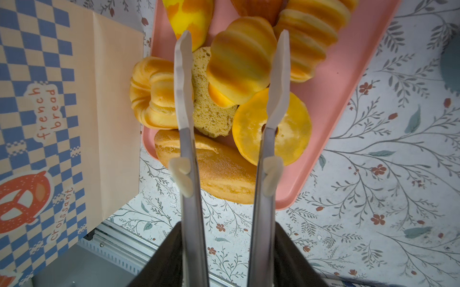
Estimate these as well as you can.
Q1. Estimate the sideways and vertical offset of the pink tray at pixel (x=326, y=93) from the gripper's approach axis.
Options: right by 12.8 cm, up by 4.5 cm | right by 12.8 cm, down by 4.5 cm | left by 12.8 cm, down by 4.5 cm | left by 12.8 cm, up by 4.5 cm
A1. right by 12.8 cm, up by 4.5 cm

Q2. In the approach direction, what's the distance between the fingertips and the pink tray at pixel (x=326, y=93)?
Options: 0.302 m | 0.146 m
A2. 0.146 m

